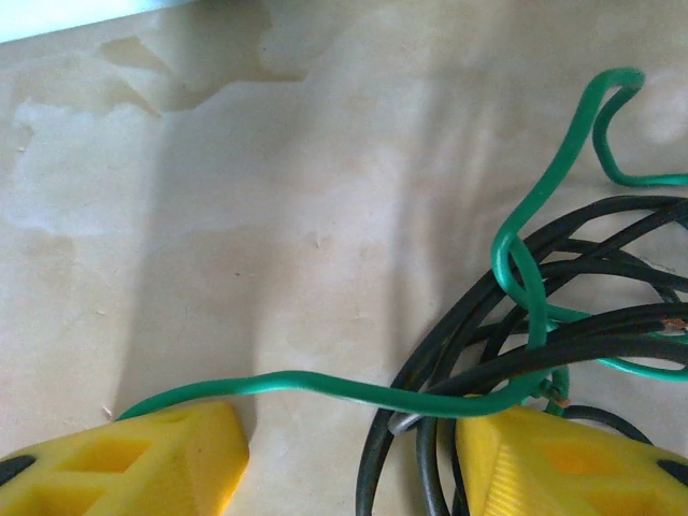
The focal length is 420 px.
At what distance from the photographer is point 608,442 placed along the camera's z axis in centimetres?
6.9

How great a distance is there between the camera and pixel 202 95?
97 mm

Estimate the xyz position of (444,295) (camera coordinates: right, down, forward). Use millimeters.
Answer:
(26, 8, 102)

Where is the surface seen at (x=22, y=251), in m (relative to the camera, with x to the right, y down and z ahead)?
(-0.066, -0.002, 0.088)

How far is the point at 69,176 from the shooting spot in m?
0.09

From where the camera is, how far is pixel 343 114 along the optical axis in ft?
0.34

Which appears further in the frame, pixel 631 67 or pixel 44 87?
pixel 631 67

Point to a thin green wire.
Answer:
(300, 378)

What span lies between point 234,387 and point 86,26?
0.09 m

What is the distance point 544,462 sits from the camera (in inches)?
2.54

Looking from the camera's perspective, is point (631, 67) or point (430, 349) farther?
point (631, 67)

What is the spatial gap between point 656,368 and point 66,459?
0.13 meters

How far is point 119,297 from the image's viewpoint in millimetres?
90

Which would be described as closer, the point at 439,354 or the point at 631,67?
the point at 439,354

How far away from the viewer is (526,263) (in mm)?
85

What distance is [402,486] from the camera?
0.10 meters

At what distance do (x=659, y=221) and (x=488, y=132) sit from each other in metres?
0.05

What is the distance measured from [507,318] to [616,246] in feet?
0.12
